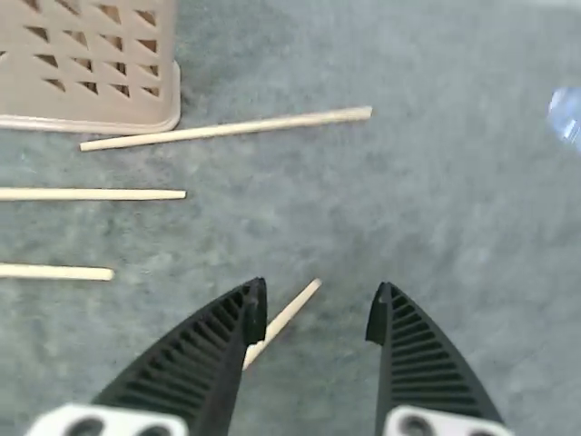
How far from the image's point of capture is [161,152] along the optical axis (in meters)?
0.23

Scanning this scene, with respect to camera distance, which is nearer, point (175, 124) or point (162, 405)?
point (162, 405)

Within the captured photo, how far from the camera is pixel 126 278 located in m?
0.20

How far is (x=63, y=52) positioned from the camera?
0.601 ft

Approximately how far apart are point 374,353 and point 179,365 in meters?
0.14

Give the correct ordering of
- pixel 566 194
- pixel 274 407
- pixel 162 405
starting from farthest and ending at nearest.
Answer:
pixel 566 194
pixel 274 407
pixel 162 405

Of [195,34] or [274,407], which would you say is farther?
[195,34]

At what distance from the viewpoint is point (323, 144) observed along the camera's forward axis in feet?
0.82

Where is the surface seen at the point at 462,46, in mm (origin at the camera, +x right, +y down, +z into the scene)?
(135, -129, 316)

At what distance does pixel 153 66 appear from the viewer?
199 mm

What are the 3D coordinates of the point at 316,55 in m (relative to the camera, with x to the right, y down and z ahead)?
(0.021, -0.109, 0.281)

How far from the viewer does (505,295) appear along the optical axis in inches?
9.15

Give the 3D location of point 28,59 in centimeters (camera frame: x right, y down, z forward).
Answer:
(-11.5, -7.0, 18.4)

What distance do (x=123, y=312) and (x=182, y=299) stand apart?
2.7 cm

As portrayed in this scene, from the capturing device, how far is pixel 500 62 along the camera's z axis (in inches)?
12.50

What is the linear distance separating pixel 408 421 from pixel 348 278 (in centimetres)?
14.3

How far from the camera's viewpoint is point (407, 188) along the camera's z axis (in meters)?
0.25

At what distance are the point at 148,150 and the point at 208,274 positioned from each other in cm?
7.9

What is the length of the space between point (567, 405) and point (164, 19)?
0.879 feet

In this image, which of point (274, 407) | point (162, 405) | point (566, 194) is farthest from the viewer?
point (566, 194)

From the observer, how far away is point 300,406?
0.19 m

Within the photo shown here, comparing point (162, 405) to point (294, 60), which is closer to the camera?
point (162, 405)

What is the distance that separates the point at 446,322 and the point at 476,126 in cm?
13.9
